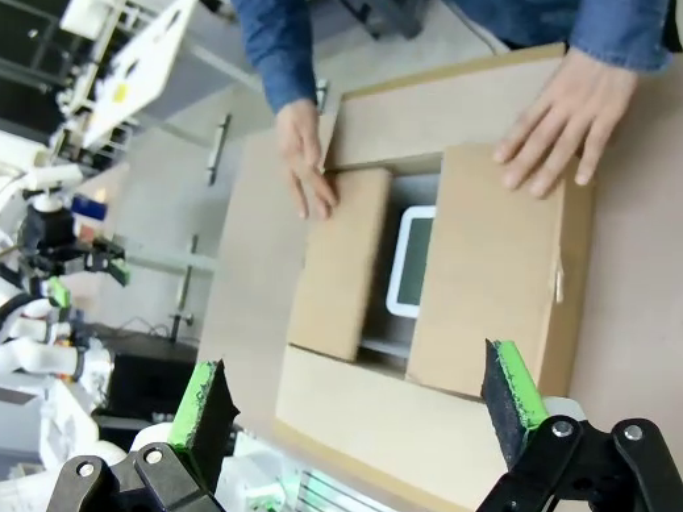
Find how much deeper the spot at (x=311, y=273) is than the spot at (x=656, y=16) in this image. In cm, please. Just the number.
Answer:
33.4
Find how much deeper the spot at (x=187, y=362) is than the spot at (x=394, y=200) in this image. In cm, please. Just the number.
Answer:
127.7
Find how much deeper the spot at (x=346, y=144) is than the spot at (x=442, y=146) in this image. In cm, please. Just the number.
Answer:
11.8
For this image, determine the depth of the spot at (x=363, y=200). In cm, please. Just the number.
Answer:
59.3
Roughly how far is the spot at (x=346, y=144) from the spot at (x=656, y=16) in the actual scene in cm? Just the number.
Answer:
42.5
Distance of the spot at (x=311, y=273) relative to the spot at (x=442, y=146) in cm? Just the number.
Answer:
23.8
